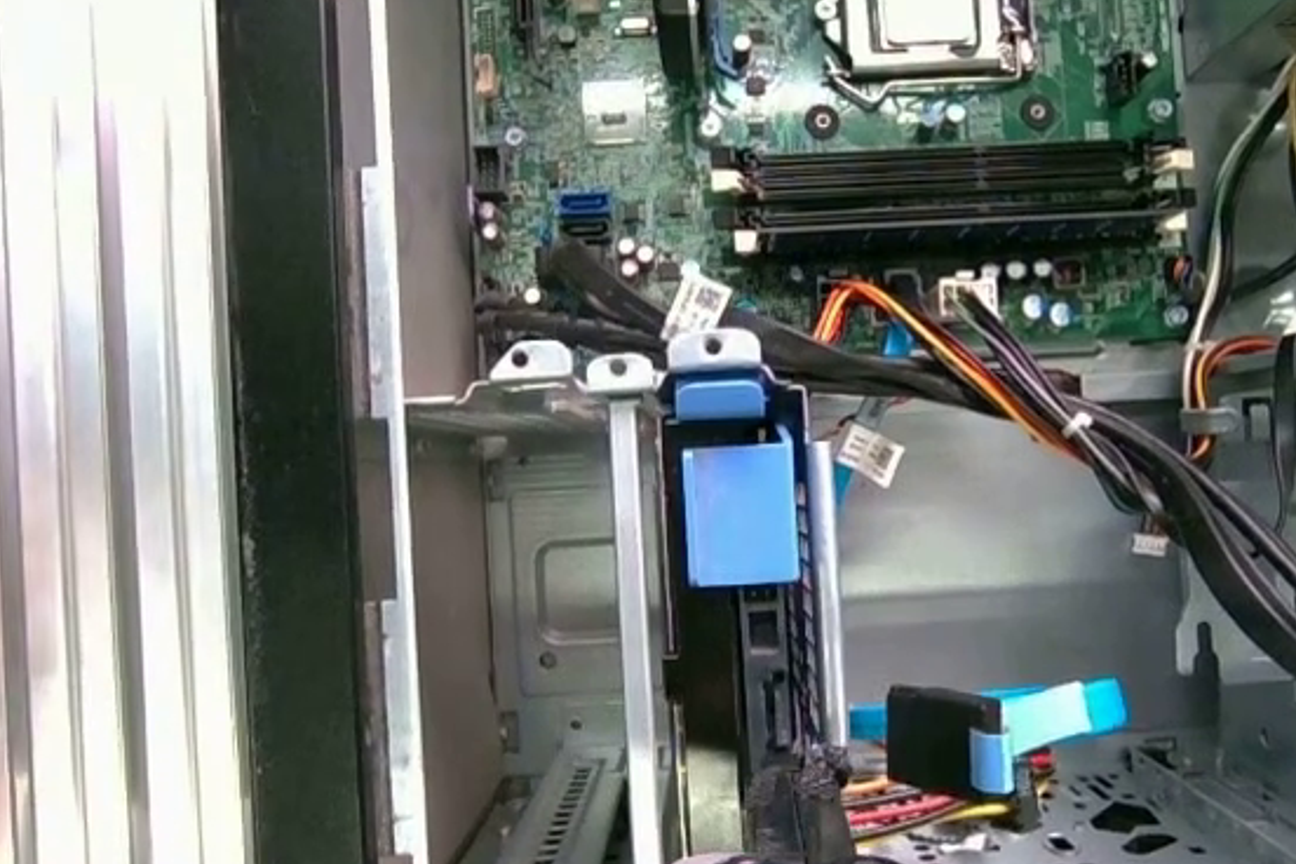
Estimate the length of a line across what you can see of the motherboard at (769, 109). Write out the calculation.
Actual span ≈ 24.2 cm
Edges: (473, 109), (1177, 109)
Span in pixels = 1177 - 473 = 704 px
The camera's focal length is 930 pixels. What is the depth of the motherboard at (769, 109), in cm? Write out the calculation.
Distance from the camera = focal length · actual span / span in pixels = 930 · 24.2 / 704 = 32.0 cm
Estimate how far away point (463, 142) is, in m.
0.308
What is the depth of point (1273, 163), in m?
0.327
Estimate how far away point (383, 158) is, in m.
0.163
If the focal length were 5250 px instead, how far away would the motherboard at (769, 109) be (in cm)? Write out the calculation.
Distance from the camera = focal length · actual span / span in pixels = 5250 · 24.2 / 704 = 180.5 cm
